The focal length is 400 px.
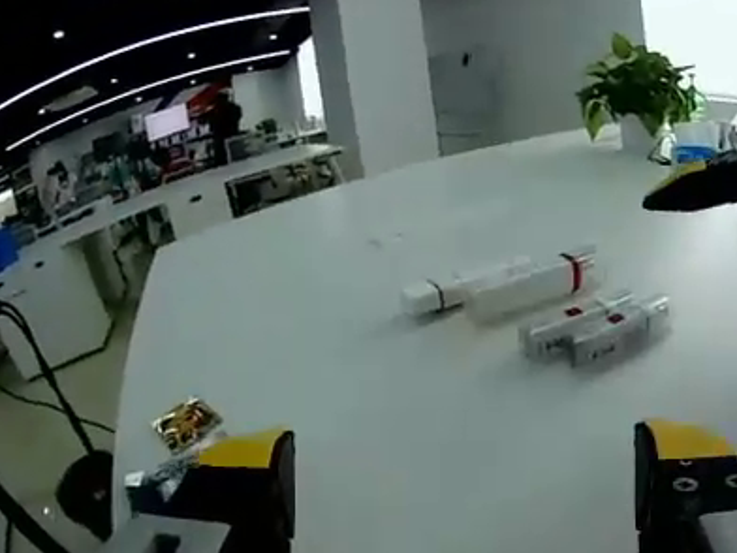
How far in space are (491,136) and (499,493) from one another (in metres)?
3.45

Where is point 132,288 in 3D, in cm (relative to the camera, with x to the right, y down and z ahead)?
(-216.8, 14.2, 315.0)

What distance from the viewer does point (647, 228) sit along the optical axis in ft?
1.62

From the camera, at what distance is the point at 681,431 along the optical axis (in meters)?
0.08

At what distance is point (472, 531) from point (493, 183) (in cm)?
83.1

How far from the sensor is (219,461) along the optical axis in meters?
0.10

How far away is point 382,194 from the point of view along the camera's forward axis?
98.8 cm

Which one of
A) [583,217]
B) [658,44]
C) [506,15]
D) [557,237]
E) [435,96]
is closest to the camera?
[557,237]

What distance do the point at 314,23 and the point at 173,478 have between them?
3276 millimetres

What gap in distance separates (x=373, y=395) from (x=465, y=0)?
3.68m

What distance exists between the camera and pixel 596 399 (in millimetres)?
256

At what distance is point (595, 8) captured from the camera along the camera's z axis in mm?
1921

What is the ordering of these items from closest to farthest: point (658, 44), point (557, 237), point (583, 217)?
point (557, 237) → point (583, 217) → point (658, 44)

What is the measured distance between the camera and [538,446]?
238 mm

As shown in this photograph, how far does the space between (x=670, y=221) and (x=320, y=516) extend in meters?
0.63

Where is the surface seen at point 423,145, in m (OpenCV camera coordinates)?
(0.408, -1.012, 2.948)

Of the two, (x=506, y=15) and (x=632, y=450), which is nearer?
(x=632, y=450)

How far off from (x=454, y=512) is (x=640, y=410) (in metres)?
0.15

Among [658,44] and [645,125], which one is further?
[658,44]

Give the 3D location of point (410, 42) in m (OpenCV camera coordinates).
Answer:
(0.241, -1.750, 2.610)

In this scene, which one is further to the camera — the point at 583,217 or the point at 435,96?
the point at 435,96

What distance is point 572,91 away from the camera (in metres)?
2.37

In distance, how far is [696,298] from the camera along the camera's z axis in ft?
1.03
